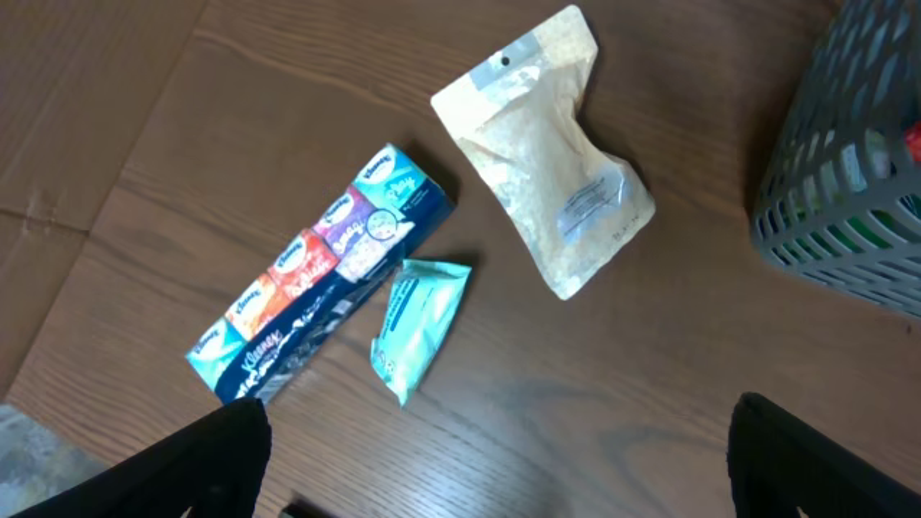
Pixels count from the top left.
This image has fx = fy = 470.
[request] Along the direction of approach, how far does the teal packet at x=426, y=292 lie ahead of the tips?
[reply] 10.6 in
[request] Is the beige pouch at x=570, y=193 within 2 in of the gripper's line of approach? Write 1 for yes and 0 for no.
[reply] 0
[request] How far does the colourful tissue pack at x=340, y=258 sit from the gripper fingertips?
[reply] 12.7 in
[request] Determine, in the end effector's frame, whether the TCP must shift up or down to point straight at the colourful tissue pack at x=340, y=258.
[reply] down
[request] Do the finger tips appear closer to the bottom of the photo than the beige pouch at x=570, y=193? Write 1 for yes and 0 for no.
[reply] 1
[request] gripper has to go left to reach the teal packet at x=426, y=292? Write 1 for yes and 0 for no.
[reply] 1
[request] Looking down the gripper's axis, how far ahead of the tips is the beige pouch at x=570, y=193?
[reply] 12.0 in
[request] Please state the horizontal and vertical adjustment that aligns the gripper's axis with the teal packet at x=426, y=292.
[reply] 1.2 in to the left and 4.9 in down
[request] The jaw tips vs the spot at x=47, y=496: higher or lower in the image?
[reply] higher
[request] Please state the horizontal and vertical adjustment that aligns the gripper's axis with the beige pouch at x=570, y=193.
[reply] 3.5 in to the right and 2.0 in down
